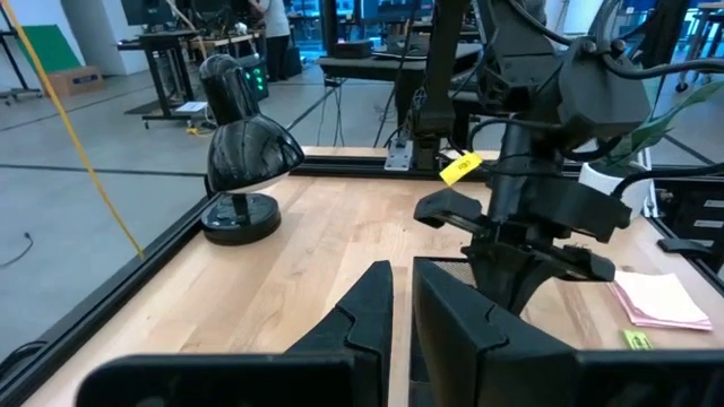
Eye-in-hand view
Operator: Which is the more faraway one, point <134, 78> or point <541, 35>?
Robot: Point <134, 78>
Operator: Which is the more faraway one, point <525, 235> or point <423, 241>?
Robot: Point <423, 241>
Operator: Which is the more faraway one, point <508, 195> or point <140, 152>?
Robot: Point <140, 152>
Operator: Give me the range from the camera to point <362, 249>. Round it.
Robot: 21 inches
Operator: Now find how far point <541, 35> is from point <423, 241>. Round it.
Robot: 12 inches
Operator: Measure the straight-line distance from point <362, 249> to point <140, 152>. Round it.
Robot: 150 inches
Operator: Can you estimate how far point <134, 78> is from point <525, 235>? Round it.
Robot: 291 inches
